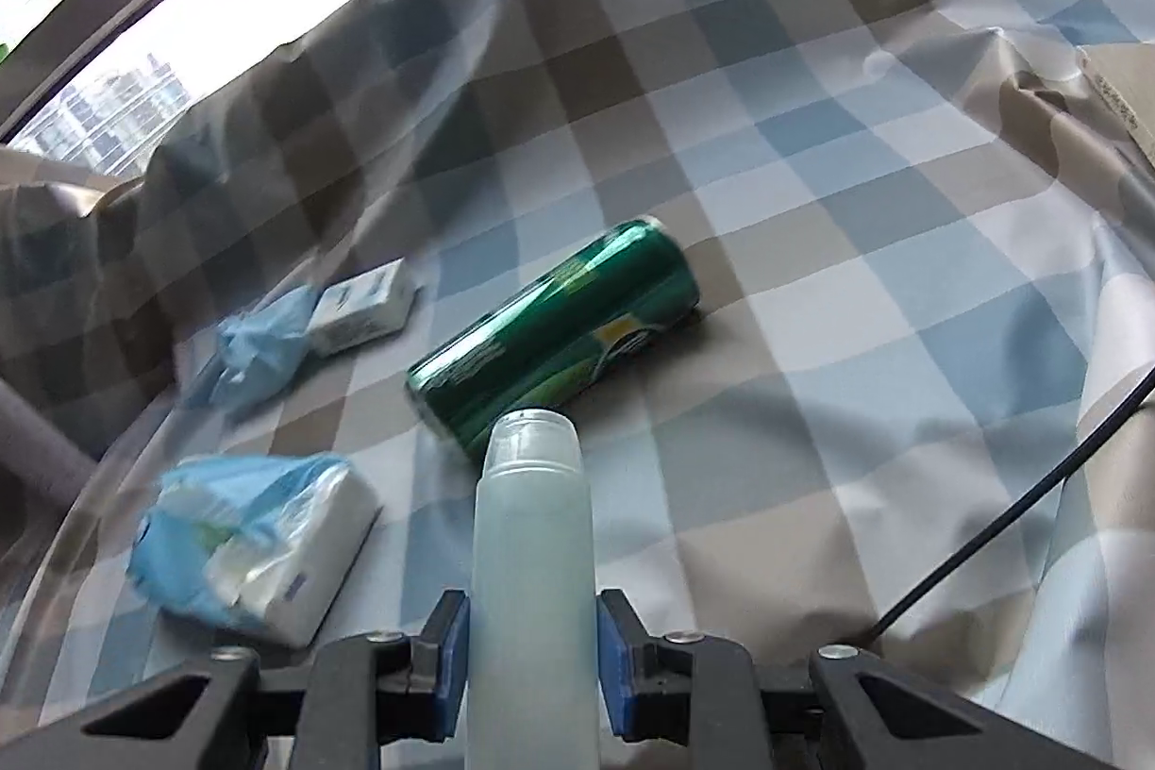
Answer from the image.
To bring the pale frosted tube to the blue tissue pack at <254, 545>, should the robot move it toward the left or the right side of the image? left
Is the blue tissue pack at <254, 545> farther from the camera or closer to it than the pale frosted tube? farther
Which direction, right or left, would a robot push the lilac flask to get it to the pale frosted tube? right
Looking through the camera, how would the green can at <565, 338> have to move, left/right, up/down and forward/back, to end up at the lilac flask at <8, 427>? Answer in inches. 19.9 inches left, 1.4 inches down, 8.7 inches forward
